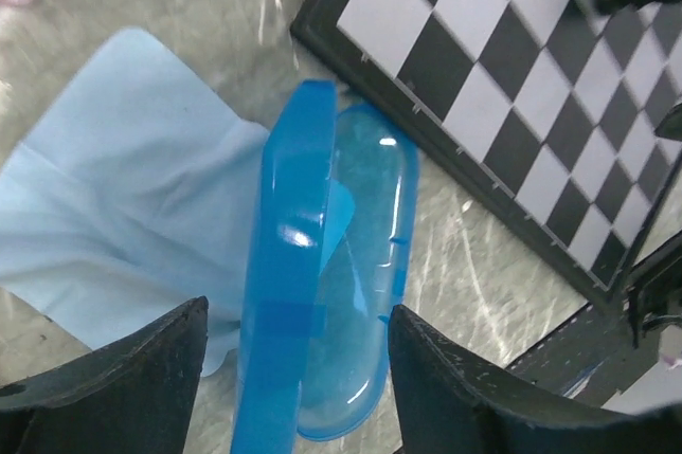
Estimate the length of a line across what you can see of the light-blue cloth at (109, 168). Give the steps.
Actual size ≈ 11.5 cm
Edge pixels: (65, 328), (147, 34)
Size in pixels = √((147 - 65)² + (328 - 34)²) = 305 px
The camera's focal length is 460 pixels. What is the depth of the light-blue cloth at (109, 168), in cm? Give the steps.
Depth = focal length · actual size / size in pixels = 460 · 11.5 / 305 = 17.3 cm
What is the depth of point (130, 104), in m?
0.168
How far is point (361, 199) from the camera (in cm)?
23.1
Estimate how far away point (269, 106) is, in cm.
19.6
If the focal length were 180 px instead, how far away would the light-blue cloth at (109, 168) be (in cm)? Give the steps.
Depth = focal length · actual size / size in pixels = 180 · 11.5 / 305 = 6.8 cm
